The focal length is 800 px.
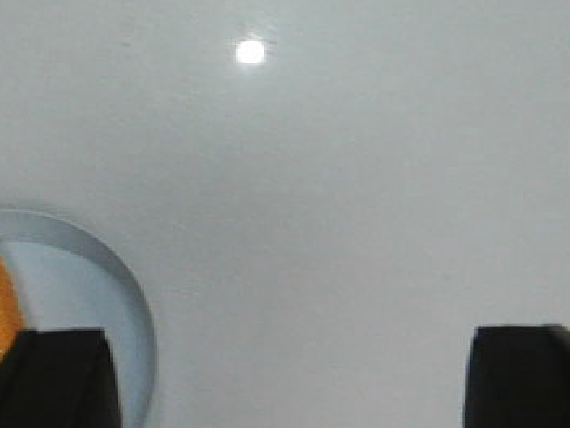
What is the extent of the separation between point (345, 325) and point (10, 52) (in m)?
0.270

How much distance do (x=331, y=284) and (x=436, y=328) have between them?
0.213ft

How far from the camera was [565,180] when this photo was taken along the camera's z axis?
1.635 feet

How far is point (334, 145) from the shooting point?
1.627 ft

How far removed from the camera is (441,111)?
508mm

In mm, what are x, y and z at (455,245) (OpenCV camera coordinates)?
(102, 19, 481)

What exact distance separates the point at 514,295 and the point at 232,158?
7.33 inches

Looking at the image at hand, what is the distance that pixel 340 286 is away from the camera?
0.469 metres

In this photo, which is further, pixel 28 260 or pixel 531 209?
pixel 531 209

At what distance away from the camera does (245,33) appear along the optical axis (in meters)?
0.516

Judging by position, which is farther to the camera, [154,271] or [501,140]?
[501,140]

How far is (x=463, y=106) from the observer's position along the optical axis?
0.510 m

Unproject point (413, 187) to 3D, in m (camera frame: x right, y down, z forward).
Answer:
(0.079, -0.017, 0.491)

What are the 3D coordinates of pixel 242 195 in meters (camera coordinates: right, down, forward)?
(-0.026, -0.011, 0.482)

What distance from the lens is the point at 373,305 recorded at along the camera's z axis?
46.7 cm

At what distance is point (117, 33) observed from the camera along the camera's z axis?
0.511 meters

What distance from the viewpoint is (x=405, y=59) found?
1.699 ft

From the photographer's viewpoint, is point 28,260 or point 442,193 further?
point 442,193

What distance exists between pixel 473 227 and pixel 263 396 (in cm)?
16.1

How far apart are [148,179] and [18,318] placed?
111 mm

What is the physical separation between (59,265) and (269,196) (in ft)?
0.424
